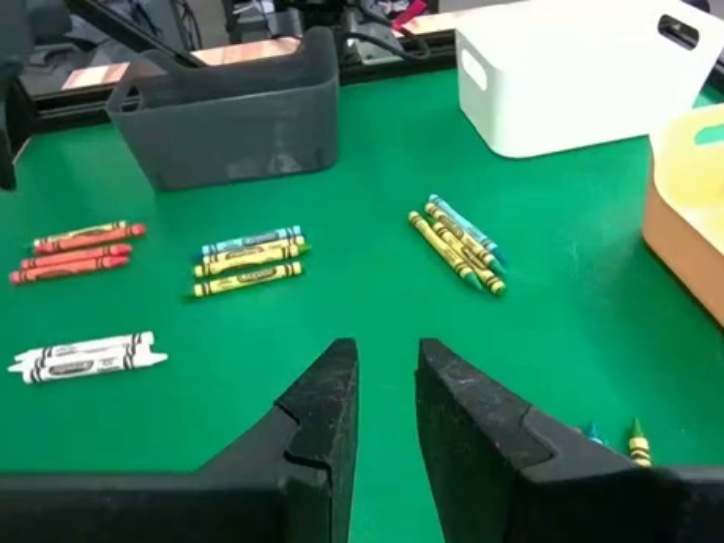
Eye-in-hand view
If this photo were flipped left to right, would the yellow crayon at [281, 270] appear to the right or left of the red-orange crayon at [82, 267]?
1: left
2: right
1: left
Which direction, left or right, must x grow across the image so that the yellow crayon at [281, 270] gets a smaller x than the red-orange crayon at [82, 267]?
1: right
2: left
2: left
